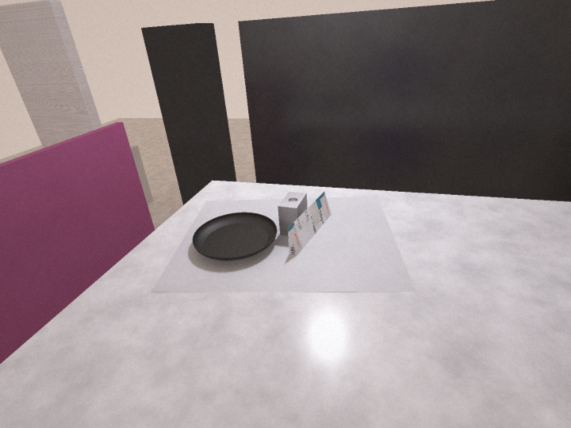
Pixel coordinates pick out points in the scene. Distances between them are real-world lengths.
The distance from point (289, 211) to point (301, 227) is 3.6 centimetres.
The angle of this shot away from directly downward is 61°.
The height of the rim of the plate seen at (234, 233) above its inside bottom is 1.5 centimetres.
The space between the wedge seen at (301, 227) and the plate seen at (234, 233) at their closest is 3.1 centimetres.
